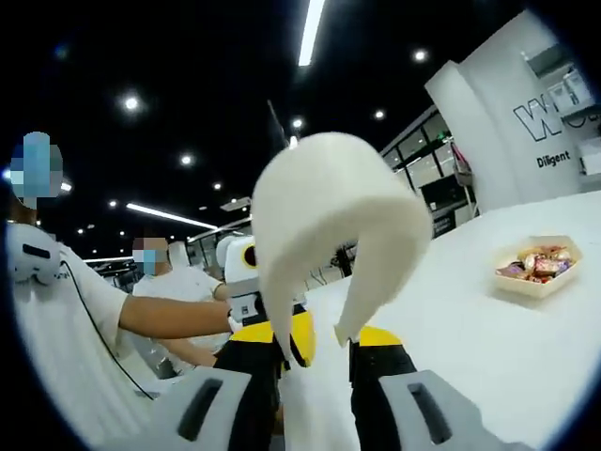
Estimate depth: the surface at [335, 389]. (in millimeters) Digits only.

177

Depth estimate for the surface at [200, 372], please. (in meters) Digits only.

0.050

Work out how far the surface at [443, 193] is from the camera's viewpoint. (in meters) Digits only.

2.691

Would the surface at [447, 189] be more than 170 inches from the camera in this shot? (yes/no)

no

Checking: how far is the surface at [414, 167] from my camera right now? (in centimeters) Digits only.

370.6

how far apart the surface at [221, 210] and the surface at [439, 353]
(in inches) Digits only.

211.4

